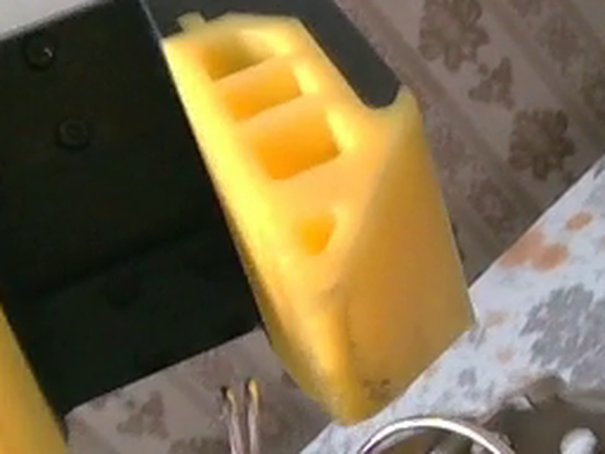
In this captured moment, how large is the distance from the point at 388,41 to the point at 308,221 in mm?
708

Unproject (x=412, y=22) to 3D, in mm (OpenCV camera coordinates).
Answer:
(93, -176, 791)

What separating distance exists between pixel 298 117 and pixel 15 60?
0.059 m

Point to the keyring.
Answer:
(242, 440)

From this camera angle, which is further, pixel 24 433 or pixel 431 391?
pixel 431 391

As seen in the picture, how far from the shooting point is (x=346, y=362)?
0.096 meters

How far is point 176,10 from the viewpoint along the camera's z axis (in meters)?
0.144

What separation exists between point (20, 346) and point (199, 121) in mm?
64

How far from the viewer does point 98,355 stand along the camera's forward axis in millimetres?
169

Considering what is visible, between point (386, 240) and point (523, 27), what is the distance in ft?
2.499

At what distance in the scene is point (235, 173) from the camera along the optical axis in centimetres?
11.2

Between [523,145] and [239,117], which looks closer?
[239,117]

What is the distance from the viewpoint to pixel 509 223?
0.866m

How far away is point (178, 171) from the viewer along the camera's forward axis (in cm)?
16.6

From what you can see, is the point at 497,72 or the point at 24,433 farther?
the point at 497,72

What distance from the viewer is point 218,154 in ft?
0.383

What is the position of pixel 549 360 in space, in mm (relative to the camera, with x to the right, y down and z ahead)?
(171, 92, 660)

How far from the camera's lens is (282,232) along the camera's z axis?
102mm
